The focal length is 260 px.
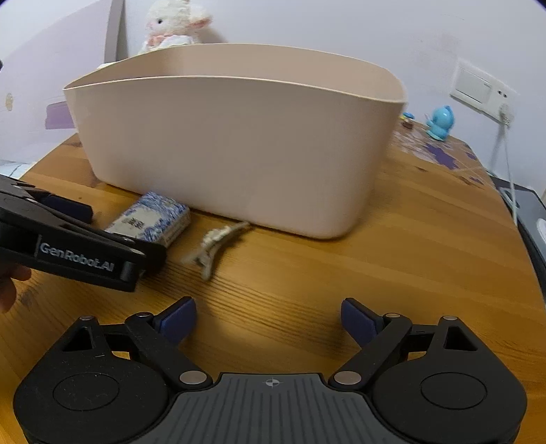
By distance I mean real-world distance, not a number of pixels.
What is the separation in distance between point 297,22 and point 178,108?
17.61 inches

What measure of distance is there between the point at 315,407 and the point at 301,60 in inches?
12.94

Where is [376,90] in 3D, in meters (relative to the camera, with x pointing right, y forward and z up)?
(0.112, 0.244, 0.145)

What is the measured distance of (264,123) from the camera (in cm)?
13.5

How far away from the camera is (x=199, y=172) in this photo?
0.580 feet

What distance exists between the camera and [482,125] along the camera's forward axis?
1.360 ft

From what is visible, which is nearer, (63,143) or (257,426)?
(257,426)

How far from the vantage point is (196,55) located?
297 millimetres

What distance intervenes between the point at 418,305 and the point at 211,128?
0.19 meters

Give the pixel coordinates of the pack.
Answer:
(151, 221)

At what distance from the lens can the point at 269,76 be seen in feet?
0.97

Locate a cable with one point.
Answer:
[505,134]

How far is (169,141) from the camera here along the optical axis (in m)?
0.16

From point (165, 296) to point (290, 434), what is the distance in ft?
0.48

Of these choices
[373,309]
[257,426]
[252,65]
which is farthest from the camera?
[252,65]

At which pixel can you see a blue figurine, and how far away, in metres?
(440, 122), 0.394 metres

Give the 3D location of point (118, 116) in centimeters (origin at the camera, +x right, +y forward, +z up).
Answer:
(-11.2, 15.7, 8.0)

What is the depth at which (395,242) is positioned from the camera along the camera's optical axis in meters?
0.21

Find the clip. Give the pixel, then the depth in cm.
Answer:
(215, 242), 18.5 cm

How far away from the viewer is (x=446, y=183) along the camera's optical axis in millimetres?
301

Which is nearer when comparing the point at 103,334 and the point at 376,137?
the point at 103,334
